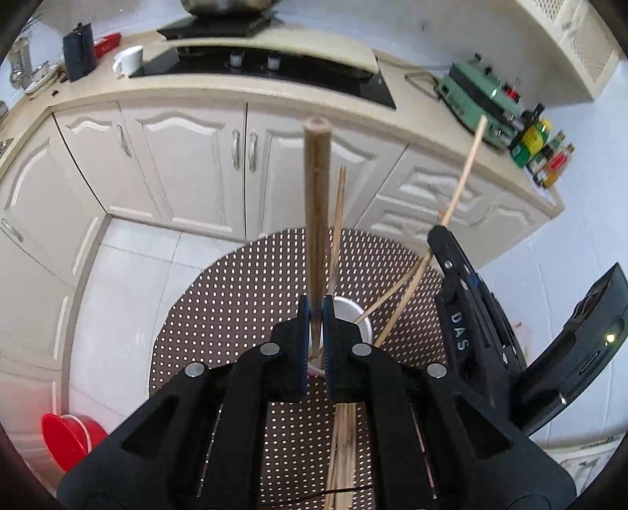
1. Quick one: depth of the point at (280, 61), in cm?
48 cm
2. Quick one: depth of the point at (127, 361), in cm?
72 cm
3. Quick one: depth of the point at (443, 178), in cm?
63 cm
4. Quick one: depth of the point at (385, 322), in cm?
35 cm
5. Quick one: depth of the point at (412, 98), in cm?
62 cm
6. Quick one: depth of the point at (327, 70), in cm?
56 cm
